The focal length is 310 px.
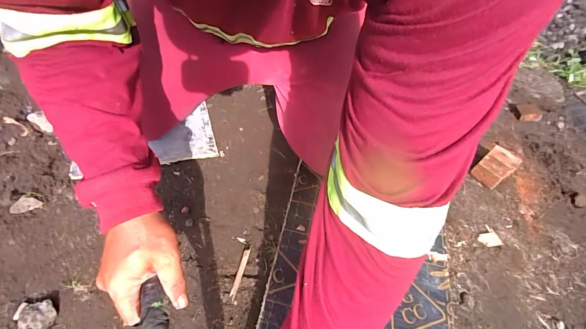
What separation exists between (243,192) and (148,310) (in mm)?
293

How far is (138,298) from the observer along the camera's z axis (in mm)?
302

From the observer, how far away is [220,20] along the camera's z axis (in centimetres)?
33.5

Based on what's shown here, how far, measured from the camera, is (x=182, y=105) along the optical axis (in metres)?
0.522

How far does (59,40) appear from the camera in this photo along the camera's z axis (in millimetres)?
291

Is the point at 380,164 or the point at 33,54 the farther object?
the point at 33,54

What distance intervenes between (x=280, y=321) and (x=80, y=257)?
0.318 m

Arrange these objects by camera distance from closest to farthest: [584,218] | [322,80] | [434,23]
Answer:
[434,23]
[322,80]
[584,218]

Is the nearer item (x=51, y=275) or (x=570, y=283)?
(x=51, y=275)

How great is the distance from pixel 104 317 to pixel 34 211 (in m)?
0.221

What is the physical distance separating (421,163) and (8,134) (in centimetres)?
75.0

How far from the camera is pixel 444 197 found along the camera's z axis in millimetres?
218

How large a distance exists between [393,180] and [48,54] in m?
0.329

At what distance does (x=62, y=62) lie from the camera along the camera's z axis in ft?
0.957

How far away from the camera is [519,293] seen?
0.509 m

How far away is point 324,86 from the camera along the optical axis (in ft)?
1.416

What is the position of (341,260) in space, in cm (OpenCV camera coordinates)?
(4.1, 8.2, 26.2)

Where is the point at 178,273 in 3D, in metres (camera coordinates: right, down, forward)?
(-0.118, 0.112, 0.317)

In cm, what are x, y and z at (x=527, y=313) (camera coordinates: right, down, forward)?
(37.1, 23.6, 48.9)

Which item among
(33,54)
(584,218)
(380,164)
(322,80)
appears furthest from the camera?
(584,218)

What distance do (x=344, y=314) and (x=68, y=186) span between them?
520 mm

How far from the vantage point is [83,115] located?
304 millimetres

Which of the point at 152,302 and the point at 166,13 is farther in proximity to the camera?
the point at 166,13
